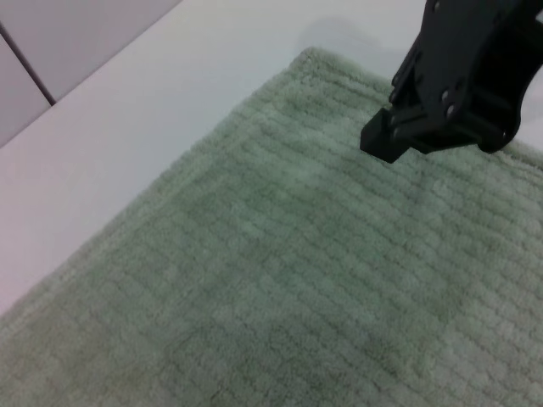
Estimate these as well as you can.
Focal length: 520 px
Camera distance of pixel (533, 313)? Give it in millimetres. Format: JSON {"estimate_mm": 242}
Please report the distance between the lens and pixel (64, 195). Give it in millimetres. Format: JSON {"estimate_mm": 326}
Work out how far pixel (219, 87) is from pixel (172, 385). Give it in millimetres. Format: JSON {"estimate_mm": 199}
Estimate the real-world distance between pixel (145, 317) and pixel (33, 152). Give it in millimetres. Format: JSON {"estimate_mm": 156}
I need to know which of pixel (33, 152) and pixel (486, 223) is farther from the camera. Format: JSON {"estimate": "pixel (33, 152)"}
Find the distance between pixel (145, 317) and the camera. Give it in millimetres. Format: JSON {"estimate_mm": 268}
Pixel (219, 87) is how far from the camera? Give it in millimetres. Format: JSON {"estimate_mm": 355}
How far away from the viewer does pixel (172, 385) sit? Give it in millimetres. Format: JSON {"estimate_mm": 247}
